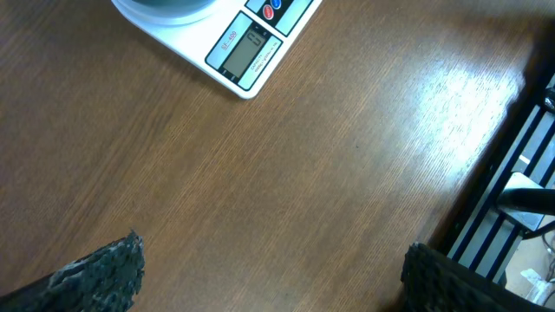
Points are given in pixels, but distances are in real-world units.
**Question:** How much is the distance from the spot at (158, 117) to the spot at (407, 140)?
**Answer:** About 0.274 m.

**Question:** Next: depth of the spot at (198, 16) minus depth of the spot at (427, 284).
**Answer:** About 0.195 m.

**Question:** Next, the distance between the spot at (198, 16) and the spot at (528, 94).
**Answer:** About 0.380 m.

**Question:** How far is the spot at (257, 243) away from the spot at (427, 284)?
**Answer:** About 0.228 m.

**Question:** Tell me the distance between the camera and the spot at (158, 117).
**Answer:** About 0.302 m.

